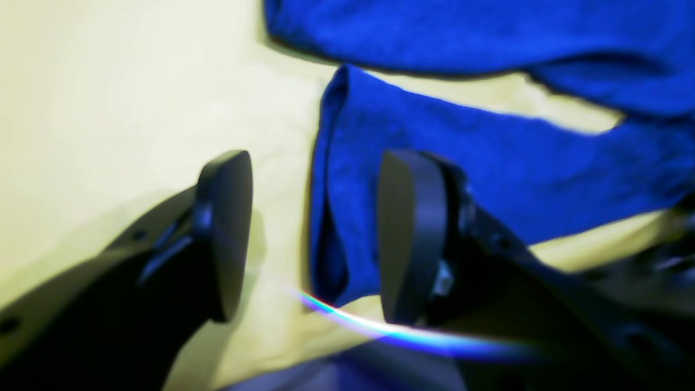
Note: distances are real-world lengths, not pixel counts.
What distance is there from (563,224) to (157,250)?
0.296m

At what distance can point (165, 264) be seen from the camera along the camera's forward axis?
0.250ft

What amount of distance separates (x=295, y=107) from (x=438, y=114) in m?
0.087

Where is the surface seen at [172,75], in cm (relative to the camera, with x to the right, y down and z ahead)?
(-5.8, -3.9, 13.0)

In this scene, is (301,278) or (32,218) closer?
(32,218)

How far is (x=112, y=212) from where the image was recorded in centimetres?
12.2

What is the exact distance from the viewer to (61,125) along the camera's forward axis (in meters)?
0.113

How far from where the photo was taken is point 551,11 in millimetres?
262

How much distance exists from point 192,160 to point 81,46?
1.80 inches

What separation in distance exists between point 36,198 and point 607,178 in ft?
1.202

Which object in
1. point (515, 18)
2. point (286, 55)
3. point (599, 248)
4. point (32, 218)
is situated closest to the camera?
point (32, 218)

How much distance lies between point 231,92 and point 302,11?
0.142 ft

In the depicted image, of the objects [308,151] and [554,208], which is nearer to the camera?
[308,151]

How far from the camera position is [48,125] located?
0.111 m

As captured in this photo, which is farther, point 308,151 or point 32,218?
point 308,151

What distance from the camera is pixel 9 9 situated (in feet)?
0.342

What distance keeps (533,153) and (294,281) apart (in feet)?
0.610

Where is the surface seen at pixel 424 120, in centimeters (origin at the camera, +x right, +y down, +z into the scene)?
(3.8, -3.8, 20.5)

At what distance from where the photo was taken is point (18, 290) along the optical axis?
0.358ft

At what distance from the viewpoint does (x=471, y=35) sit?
220mm

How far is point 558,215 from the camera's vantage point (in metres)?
0.294

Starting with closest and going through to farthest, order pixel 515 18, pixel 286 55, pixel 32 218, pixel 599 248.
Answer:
pixel 32 218, pixel 286 55, pixel 515 18, pixel 599 248

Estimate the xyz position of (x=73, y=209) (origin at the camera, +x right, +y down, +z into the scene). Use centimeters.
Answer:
(-8.2, 0.4, 11.6)
